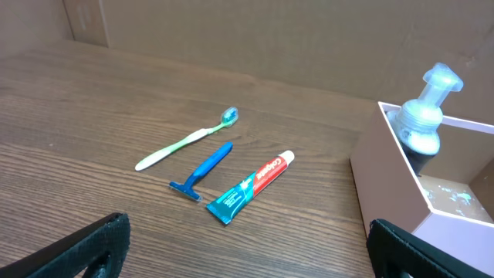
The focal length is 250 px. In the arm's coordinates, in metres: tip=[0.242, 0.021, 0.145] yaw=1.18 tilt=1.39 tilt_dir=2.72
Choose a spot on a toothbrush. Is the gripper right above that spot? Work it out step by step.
Toothbrush: at (230, 114)
Going straight down, the gripper lands: below the image
Gap right in the image ~ -0.009 m
Gap up in the image ~ 0.302 m
Image right, in the arm's axes = (cos(yaw), sin(yaw)) = (cos(1.18), sin(1.18)) = (0.381, 0.925)
Image up, in the arm's axes = (-sin(yaw), cos(yaw)) = (-0.925, 0.381)
Move = gap right * image right + gap up * image up = -0.009 * (0.381, 0.925) + 0.302 * (-0.925, 0.381) = (-0.283, 0.107) m
New position = tip + move = (0.242, 0.021) + (-0.283, 0.107) = (-0.041, 0.128) m
Distance to move = sqrt((-0.283)**2 + 0.107**2) = 0.303 m
Lined up (within 0.02 m)? 0.303 >= 0.02, so no
